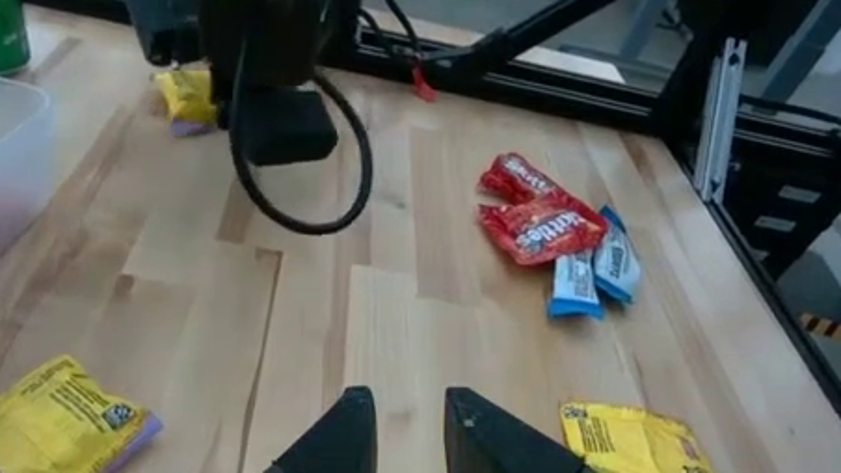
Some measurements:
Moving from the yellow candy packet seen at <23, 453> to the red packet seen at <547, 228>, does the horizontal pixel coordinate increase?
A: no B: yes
B
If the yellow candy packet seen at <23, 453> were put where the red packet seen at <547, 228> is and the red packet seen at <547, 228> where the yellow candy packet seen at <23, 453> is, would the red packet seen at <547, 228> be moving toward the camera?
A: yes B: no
A
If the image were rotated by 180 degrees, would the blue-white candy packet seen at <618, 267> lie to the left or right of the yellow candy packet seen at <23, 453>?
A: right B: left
B
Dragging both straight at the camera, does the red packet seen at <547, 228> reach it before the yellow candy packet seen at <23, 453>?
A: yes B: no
B
